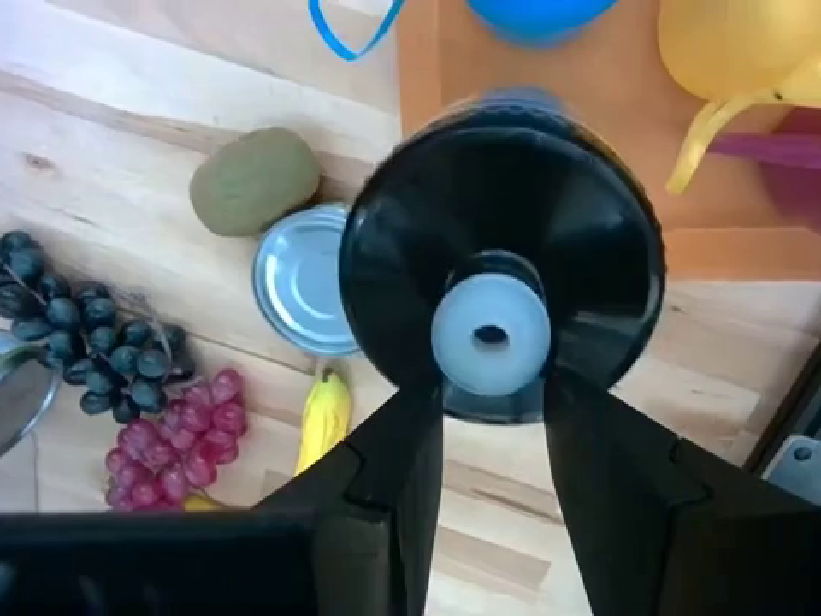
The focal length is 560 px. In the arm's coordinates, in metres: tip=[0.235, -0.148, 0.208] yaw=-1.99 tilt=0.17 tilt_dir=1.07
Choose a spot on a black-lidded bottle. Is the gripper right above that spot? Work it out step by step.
Black-lidded bottle: at (500, 281)
Spot straight below the gripper: (538, 207)
Gap right in the picture ~ -0.002 m
Gap up in the picture ~ 0.026 m (measured in the arm's xy plane; from this camera angle, the point appears below the landing spot)
Picture right, in the arm's axes = (cos(yaw), sin(yaw)) = (cos(-1.99), sin(-1.99)) = (-0.407, -0.913)
Picture up, in the arm's axes = (-sin(yaw), cos(yaw)) = (0.913, -0.407)
Move = gap right * picture right + gap up * picture up = -0.002 * (-0.407, -0.913) + 0.026 * (0.913, -0.407) = (0.025, -0.009) m
Goal = tip + move = (0.235, -0.148) + (0.025, -0.009) = (0.260, -0.157) m
Distance to move = sqrt(0.025**2 + (-0.009)**2) = 0.027 m
Lined up (within 0.02 m)? 0.027 >= 0.02, so no
